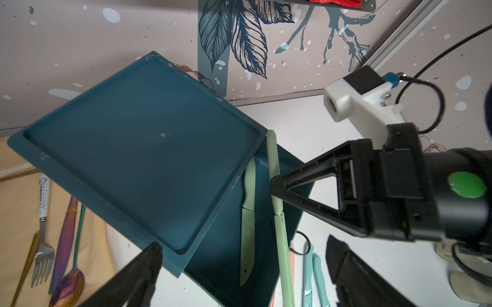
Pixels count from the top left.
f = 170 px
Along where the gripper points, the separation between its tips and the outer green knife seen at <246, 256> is 8 cm.
